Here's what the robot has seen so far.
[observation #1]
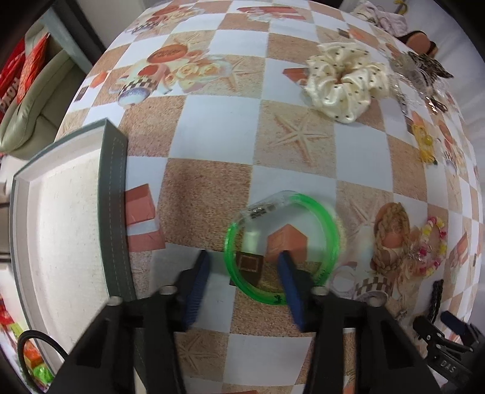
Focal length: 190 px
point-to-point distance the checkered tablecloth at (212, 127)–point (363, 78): 14 cm
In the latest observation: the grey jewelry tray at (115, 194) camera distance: 11 cm
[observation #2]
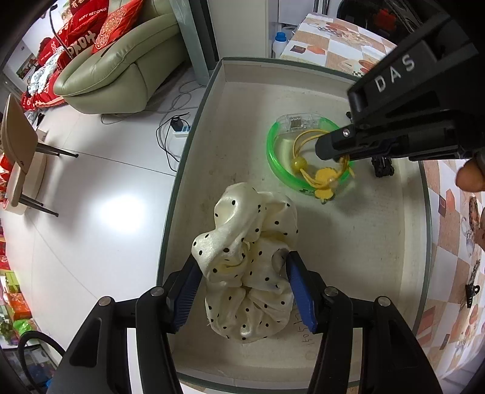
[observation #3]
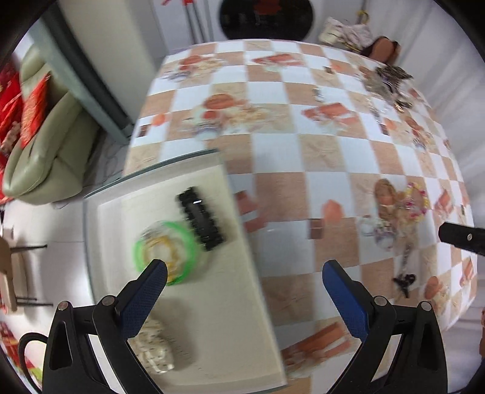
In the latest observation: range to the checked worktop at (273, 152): 24 cm
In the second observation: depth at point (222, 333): 10 cm
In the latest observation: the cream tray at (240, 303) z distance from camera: 19 cm
